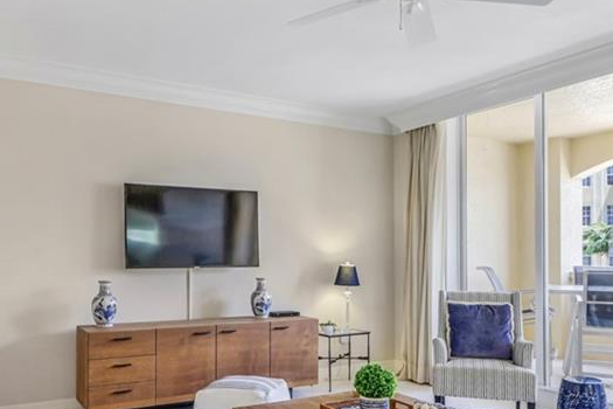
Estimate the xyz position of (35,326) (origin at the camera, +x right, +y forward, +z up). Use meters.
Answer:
(-1.98, 4.12, -0.89)

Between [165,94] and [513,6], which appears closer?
[513,6]

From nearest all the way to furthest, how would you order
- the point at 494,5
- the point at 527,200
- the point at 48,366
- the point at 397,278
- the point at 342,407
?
1. the point at 342,407
2. the point at 494,5
3. the point at 48,366
4. the point at 527,200
5. the point at 397,278

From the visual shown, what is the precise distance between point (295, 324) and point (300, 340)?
0.15m

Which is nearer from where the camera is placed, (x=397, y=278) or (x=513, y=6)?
(x=513, y=6)

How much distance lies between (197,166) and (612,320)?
3.41m

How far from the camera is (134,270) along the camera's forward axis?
14.9ft

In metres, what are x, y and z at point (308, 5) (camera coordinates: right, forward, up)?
(0.01, 3.40, 1.09)

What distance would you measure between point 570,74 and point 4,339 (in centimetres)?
442

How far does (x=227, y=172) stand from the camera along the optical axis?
5080 mm

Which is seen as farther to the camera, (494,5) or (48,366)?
(48,366)

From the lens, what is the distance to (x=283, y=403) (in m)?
3.01

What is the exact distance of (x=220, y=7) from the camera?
3393 millimetres

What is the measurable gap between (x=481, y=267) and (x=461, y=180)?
833mm

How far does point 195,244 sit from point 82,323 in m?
1.06

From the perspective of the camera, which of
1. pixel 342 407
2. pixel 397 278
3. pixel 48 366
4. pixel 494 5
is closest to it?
pixel 342 407

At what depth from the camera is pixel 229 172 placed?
509cm

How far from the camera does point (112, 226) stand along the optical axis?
177 inches

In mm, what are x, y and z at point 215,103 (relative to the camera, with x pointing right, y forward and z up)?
(-776, 5048, 834)

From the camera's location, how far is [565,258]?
4.63 meters

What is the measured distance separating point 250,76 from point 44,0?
1.67m

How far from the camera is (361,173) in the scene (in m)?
5.88

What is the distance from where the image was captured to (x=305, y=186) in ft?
18.1
